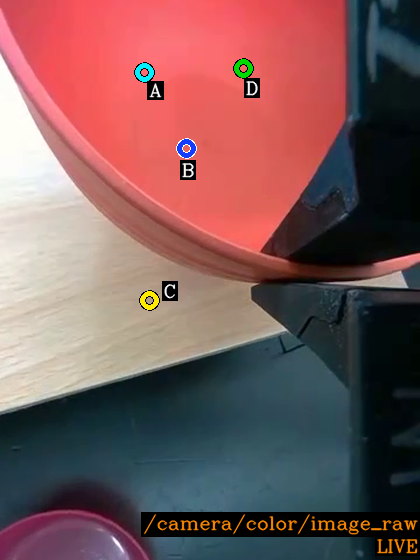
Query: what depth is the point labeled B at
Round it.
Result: 13 cm
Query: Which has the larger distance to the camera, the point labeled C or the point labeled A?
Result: the point labeled C
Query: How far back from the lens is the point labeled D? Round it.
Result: 15 cm
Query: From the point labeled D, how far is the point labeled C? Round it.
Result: 9 cm
